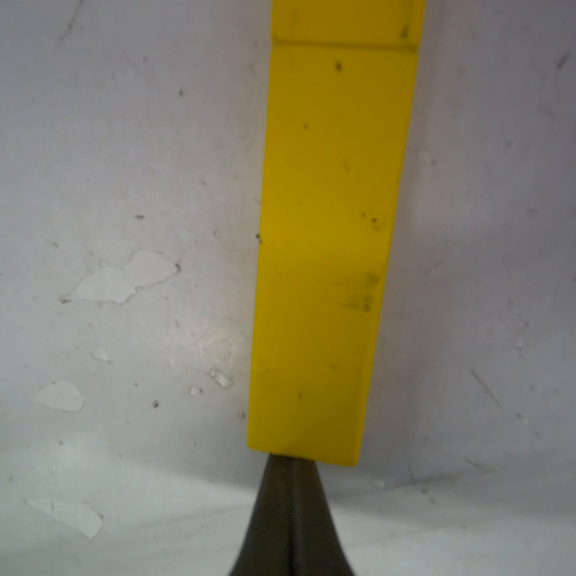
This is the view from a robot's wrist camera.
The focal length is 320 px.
offset from gripper axis to the yellow bar at x=339, y=92 ... 1.0 cm right, 9.1 cm up.
the yellow bar at x=339, y=92 forward distance from tips along the tool axis ... 1.3 cm.
